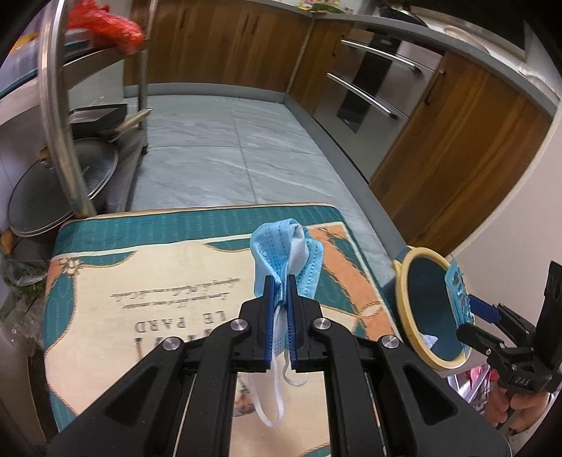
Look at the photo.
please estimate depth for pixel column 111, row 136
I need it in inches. Roughly 14.7 inches.
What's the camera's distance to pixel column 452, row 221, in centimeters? Roughly 46.9 centimeters from the viewpoint.
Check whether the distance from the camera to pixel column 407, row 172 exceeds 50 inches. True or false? false
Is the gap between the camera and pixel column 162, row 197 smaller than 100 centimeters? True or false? true
